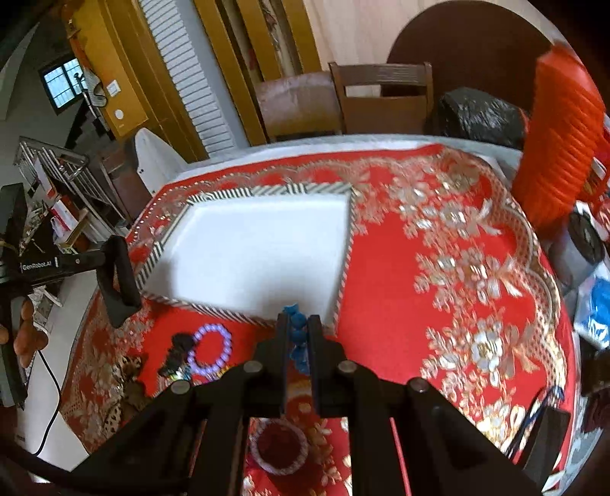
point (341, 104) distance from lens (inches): 28.0
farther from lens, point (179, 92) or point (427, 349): point (179, 92)
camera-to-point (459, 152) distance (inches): 13.4
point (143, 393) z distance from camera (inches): 9.3
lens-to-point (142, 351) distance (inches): 11.3
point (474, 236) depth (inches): 10.6
